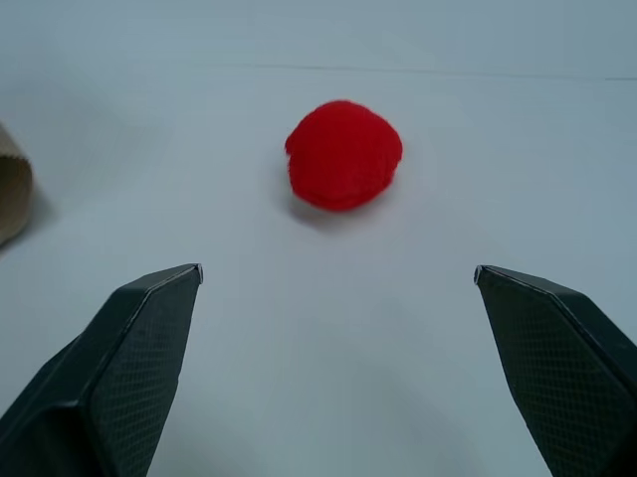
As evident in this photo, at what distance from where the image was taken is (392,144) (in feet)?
0.684

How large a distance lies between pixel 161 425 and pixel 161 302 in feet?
0.083

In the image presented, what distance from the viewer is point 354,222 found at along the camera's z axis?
218 mm

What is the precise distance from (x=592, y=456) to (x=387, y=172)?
161mm

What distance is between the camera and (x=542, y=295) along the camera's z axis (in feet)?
0.240

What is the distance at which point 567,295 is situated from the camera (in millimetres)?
71

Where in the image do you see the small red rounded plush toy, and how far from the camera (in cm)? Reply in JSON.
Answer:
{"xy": [345, 154], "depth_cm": 19.8}

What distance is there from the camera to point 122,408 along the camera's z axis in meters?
0.060

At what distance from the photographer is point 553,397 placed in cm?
7.0

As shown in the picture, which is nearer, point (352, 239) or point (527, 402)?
point (527, 402)

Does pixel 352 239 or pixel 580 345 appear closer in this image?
pixel 580 345

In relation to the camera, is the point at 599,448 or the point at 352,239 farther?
the point at 352,239

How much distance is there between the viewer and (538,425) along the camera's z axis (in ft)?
0.244

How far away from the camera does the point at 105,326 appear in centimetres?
6.4

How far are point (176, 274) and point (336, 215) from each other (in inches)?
5.67

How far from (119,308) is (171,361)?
0.018 metres

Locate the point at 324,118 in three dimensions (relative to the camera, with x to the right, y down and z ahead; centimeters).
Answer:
(0.6, -6.3, 20.5)

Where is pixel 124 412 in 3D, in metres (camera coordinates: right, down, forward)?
(-0.029, 0.027, 0.061)
